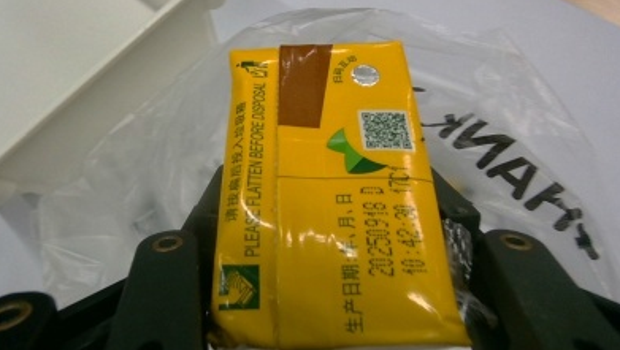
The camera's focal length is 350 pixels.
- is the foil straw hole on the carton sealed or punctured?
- it looks sealed
- If you stretched a string from the spot at [541, 70] straight to the yellow drink carton at [327, 198], how long would it be (centimeters)? Roughly is fine.
- About 26 centimeters.
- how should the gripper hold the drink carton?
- grip it gently by its sides so it doesn't get squashed and leak.
- I wonder if the spot at [552, 116] is further away from the camera than the yellow drink carton at [327, 198].
- Yes.
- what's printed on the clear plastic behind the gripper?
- big black lettering
- Which of the spot at [265, 136] and the spot at [167, 22] is the camera farther from?
- The spot at [167, 22].
